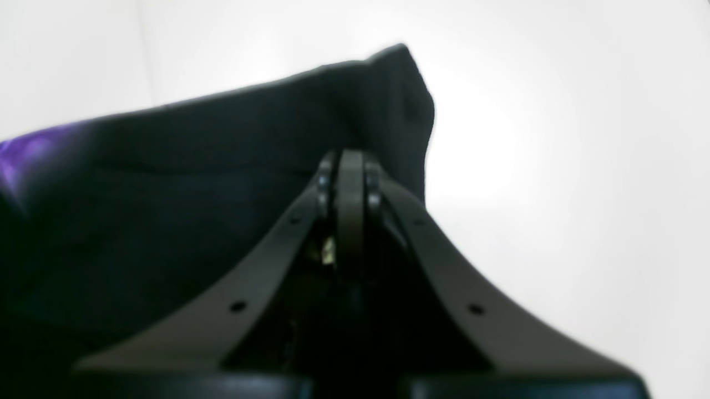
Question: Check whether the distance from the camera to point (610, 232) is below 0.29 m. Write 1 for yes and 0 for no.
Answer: 1

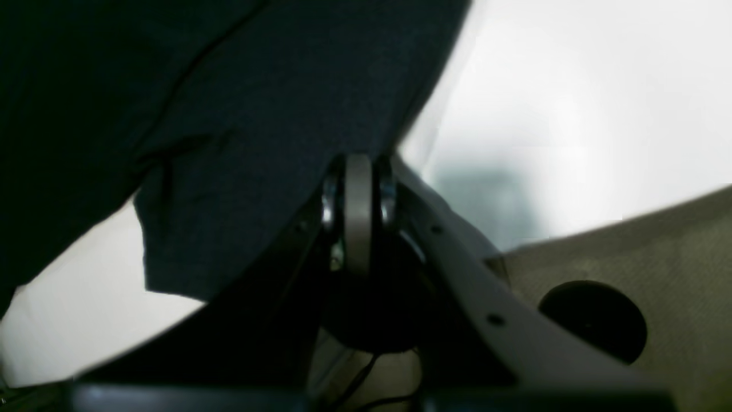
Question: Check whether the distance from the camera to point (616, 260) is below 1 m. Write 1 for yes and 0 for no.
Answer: 1

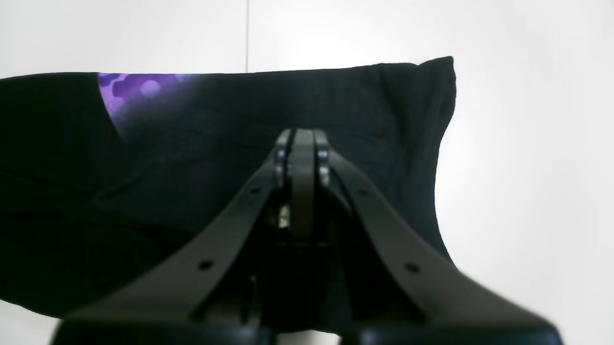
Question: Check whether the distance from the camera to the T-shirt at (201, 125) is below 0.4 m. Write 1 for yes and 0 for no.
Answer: 1

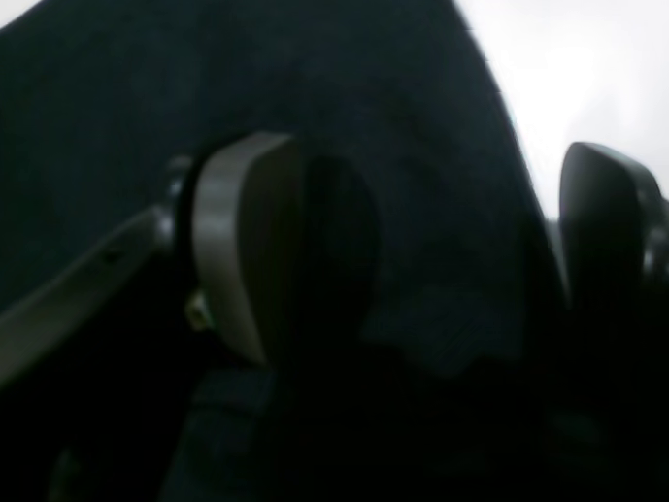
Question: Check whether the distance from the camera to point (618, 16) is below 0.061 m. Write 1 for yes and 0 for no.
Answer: 0

